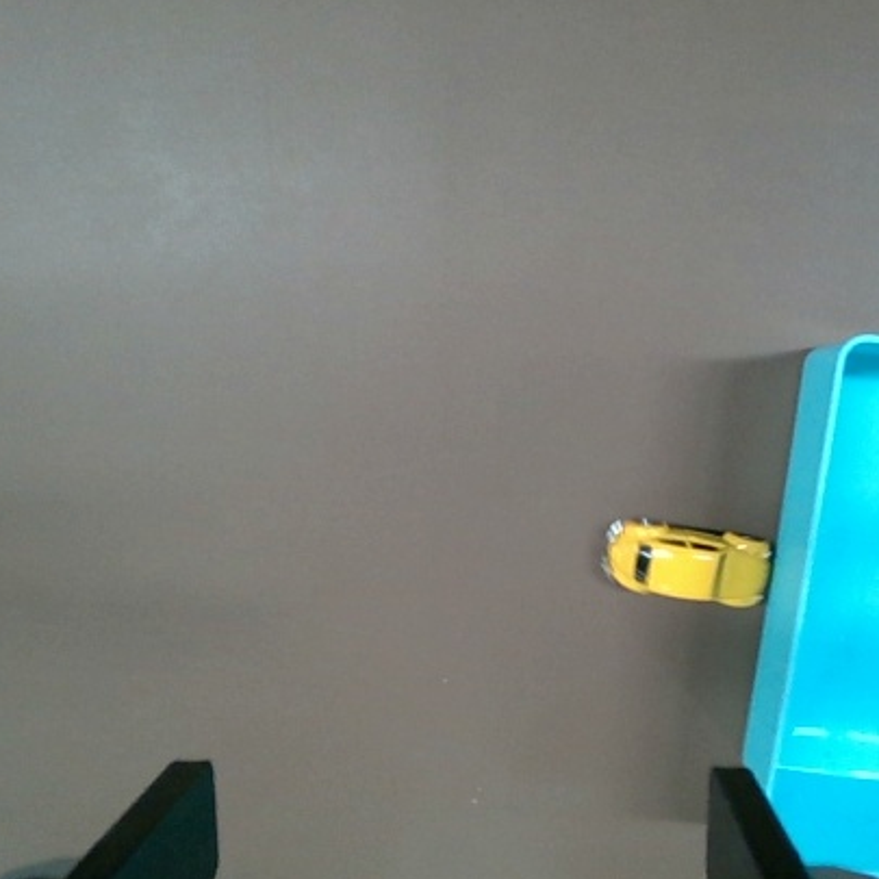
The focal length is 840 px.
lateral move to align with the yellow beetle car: Right by 4 inches.
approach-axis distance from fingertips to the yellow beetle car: 15 inches.
